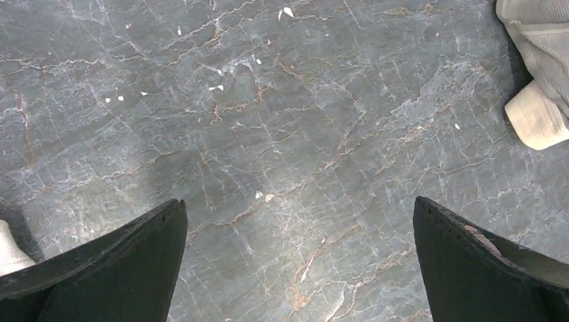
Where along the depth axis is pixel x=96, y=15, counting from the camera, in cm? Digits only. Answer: 23.8
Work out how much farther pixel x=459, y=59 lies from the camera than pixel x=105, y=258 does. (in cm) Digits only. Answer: 21.5
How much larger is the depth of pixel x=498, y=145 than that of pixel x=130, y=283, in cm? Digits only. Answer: 21.2
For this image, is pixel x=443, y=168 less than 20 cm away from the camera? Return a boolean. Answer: False
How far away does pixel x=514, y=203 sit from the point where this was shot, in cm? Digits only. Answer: 31.7
